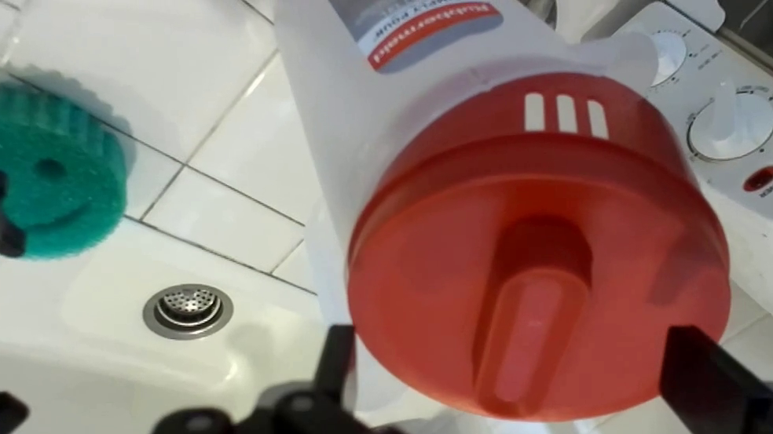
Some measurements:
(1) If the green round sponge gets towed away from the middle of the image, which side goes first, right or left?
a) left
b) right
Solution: a
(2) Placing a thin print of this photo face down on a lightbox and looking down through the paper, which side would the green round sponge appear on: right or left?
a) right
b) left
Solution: a
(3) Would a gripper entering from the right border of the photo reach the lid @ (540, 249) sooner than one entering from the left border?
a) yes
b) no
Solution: a
